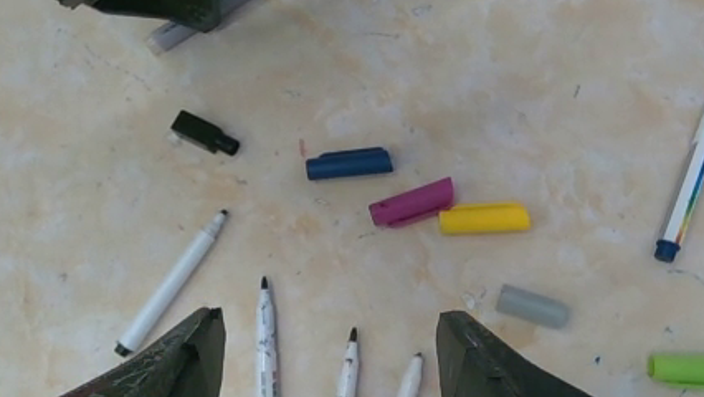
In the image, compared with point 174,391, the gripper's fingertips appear higher.
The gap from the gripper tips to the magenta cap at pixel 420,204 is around 16.8 cm.
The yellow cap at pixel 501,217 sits 17.3 cm from the gripper's fingertips.
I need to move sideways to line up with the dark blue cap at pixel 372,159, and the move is 1.6 cm right.
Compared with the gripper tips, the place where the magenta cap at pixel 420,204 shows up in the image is higher.
